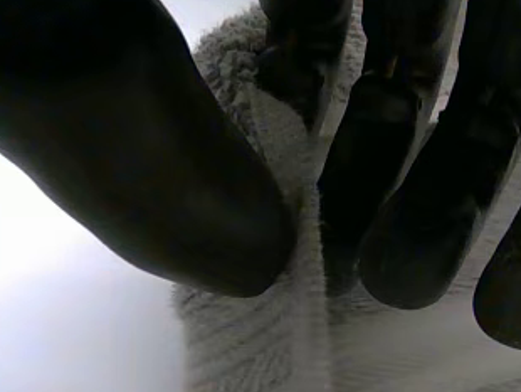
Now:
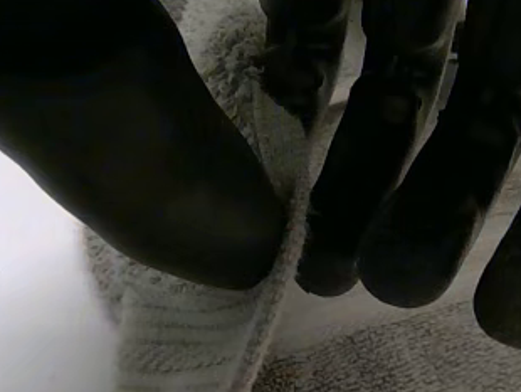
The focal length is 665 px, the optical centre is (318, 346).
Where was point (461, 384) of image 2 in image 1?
out of view
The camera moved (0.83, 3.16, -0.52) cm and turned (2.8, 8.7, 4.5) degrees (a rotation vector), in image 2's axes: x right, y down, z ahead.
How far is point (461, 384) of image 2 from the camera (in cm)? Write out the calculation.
Match in image 1: out of view, so can't triangulate
Depth ≈ 28.3 cm
